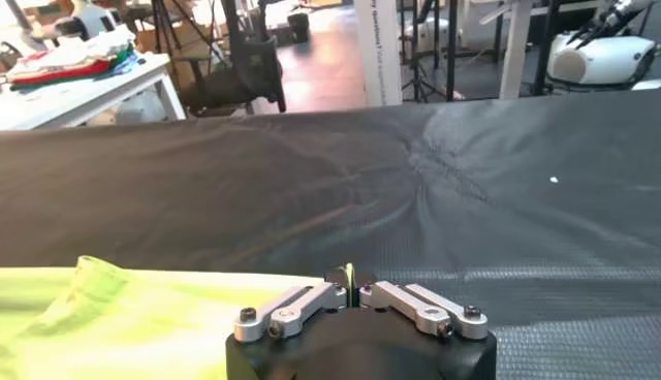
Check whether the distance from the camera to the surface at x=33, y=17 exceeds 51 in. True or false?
true
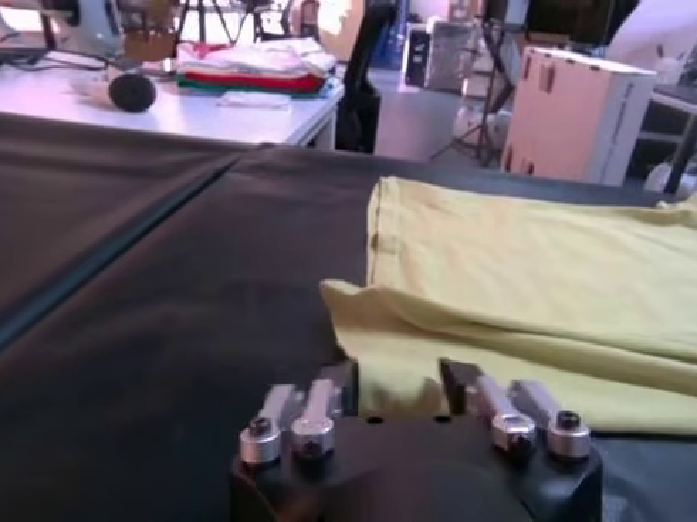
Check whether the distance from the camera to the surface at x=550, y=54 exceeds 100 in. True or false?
false
